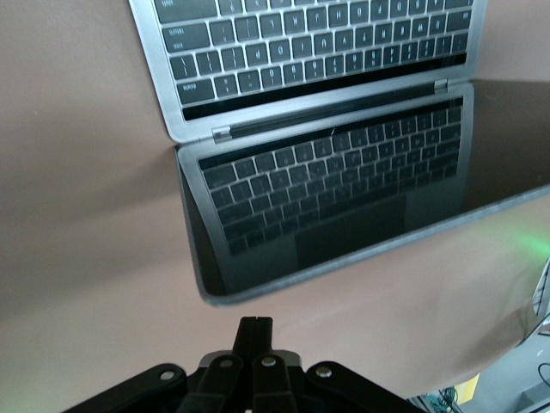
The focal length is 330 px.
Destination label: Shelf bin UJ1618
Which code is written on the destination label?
The code on the destination label is UJ1618.
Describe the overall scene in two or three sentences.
An open silver laptop with black keys rests on a pale, smooth tabletop, and its dark screen reflects the keyboard. A black gripper reaches in from the bottom edge. Past the table's edge at the lower right are some cables and something yellow.
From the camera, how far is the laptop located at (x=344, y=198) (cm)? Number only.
17.1
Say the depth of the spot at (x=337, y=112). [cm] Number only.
30.0
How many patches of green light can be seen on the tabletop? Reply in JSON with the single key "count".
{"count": 1}
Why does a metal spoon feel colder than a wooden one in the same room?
Metal conducts heat away from your hand faster than wood does.
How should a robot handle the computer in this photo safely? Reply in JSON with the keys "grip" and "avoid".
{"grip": "hold the base firmly by its edges and keep it level", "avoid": "pressing on the screen or straining the hinge"}
